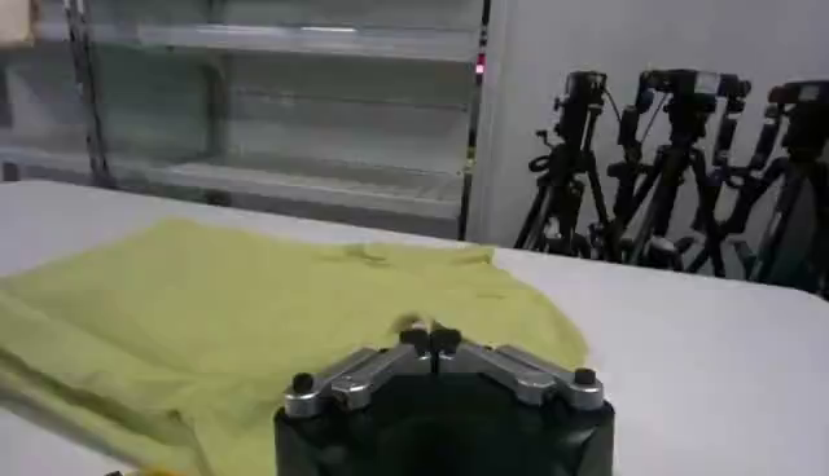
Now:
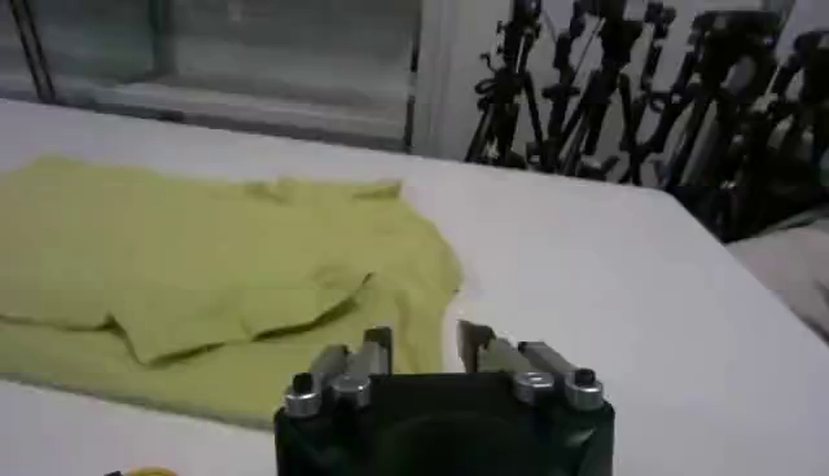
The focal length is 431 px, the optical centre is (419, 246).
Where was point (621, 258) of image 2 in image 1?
[805, 394]
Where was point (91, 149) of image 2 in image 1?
[123, 234]
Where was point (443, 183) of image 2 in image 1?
[524, 277]
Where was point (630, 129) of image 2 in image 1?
[706, 209]
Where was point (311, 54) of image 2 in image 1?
[360, 135]
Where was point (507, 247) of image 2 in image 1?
[638, 376]
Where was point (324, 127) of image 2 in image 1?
[372, 207]
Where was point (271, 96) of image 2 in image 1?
[318, 175]
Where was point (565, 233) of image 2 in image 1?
[705, 351]
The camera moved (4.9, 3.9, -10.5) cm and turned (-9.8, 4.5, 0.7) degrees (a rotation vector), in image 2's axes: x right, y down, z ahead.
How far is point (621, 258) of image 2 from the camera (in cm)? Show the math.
In image 1: (805, 394)
Lens distortion: small
Without the rotation = (805, 394) rotated by (9.8, -4.5, -0.7) degrees = (736, 305)
Shift in x = 736 − 621 = 115 px
Pixels from centre = 736 − 419 = 317 px
Depth = (focal length × move right − pixels from centre × move ahead) ÷ shift = (431 × 4.9 − 317 × (-10.5)) ÷ 115 = (2111.9 − (-3328.5)) ÷ 115 = 5440.4 ÷ 115 = 47.3 cm
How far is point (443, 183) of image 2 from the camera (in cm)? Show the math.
In image 1: (524, 277)
Lens distortion: small
Without the rotation = (524, 277) rotated by (9.8, -4.5, -0.7) degrees = (489, 202)
Shift in x = 489 − 443 = 46 px
Pixels from centre = 489 − 419 = 70 px
Depth = (focal length × move right − pixels from centre × move ahead) ÷ shift = (431 × 4.9 − 70 × (-10.5)) ÷ 46 = (2111.9 − (-735)) ÷ 46 = 2846.9 ÷ 46 = 61.9 cm
